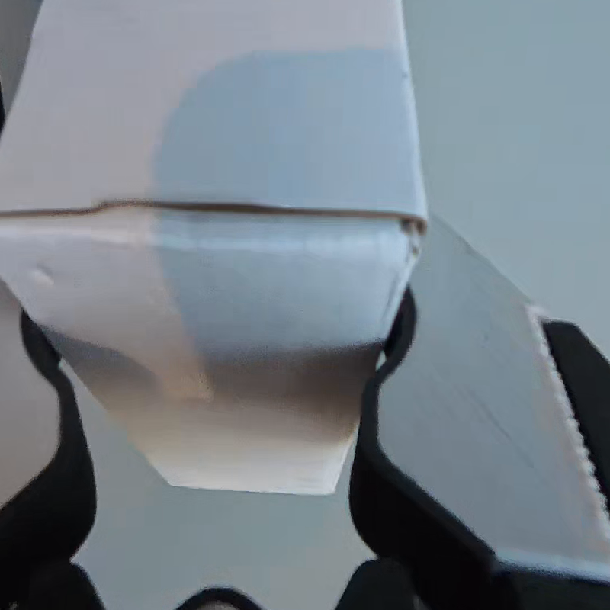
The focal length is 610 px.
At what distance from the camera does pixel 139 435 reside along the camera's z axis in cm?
13.3

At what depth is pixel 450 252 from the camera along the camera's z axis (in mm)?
112

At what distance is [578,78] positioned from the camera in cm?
22.5

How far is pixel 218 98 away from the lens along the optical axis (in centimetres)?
7.6

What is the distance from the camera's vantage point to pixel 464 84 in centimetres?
22.5

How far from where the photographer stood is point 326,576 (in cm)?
37.5
